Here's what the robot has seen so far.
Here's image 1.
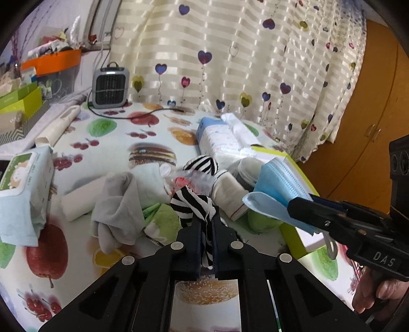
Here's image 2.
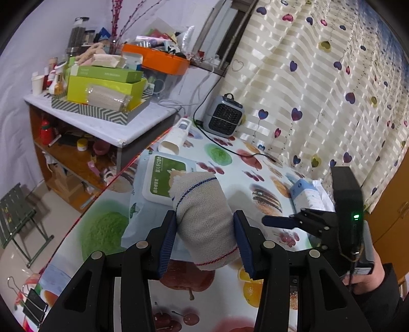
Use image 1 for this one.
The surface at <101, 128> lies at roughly 0.318 meters from the camera.
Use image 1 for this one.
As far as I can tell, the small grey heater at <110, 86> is 0.356 meters from the camera.
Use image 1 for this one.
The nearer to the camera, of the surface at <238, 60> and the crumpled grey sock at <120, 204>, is the crumpled grey sock at <120, 204>.
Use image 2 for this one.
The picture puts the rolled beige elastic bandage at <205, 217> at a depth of 0.106 meters.
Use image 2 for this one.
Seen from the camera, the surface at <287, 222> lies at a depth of 0.202 meters.
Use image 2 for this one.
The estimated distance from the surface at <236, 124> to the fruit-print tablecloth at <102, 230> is 0.489 meters.
